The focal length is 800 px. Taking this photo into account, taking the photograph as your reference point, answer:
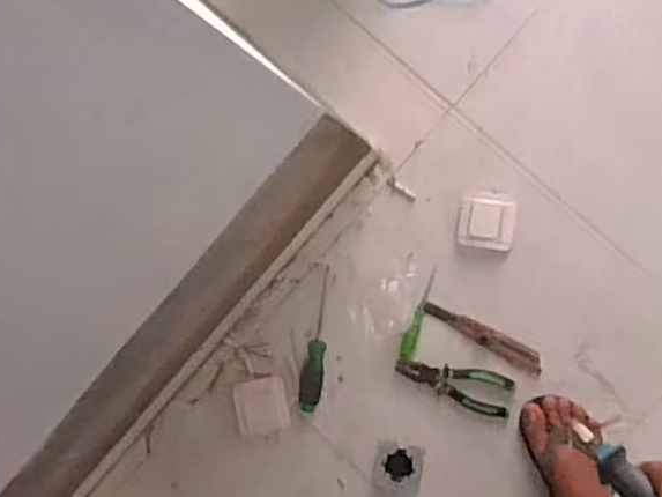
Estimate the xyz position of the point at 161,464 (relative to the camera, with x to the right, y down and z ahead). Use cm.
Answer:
(-27.7, 35.2, 131.8)

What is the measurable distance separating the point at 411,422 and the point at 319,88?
1.798ft

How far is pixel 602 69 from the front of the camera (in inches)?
48.23

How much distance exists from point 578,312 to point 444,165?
0.307m

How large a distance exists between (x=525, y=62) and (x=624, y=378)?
511mm

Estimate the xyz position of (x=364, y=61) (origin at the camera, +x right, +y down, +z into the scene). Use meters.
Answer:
(0.053, -0.291, 1.253)

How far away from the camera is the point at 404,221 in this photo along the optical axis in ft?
4.069

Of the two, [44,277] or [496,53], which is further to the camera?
[496,53]

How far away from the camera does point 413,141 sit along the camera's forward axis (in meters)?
1.237

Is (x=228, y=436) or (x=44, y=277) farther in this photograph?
(x=228, y=436)

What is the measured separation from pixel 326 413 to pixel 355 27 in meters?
0.610

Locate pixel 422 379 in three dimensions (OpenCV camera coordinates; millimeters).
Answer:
(142, 204, 1245)

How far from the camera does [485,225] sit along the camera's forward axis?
1223mm

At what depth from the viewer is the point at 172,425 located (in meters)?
1.310

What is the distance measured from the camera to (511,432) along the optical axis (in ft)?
3.969

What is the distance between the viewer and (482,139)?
48.41 inches

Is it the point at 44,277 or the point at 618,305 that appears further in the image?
the point at 618,305

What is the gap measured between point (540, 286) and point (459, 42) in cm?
39.4

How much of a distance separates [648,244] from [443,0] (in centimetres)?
49.2

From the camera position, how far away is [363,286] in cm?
125.2

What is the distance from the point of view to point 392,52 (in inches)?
48.75
